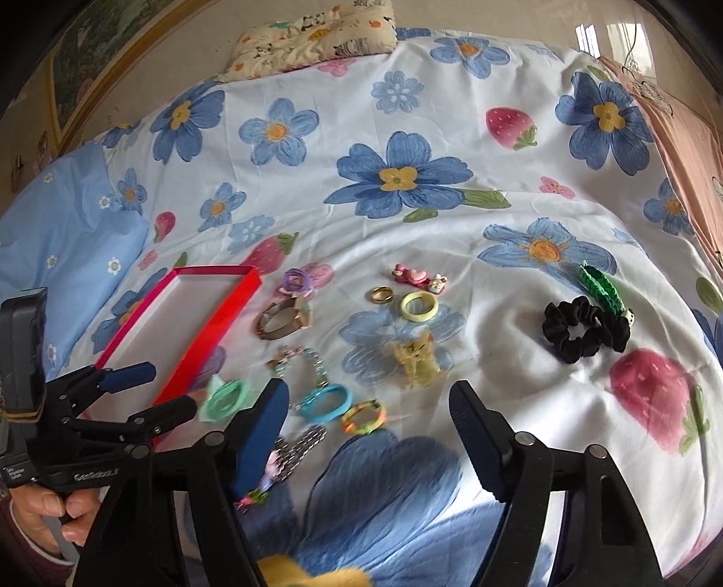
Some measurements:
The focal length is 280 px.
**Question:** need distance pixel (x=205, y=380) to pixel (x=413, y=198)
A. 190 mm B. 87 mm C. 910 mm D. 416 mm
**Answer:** D.

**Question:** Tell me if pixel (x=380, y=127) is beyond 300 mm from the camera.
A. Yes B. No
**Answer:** A.

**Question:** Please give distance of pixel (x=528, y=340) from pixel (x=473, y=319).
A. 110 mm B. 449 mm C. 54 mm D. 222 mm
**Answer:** C.

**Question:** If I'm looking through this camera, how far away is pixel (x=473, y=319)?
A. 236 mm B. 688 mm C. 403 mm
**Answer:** A.

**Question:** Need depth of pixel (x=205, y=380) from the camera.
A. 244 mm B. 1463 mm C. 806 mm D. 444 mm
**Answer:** A.

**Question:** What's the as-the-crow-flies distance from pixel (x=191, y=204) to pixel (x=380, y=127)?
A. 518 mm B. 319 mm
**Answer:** A.

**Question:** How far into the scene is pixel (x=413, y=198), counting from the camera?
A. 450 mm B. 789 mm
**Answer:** A.

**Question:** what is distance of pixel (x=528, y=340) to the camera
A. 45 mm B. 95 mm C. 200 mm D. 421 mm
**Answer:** C.

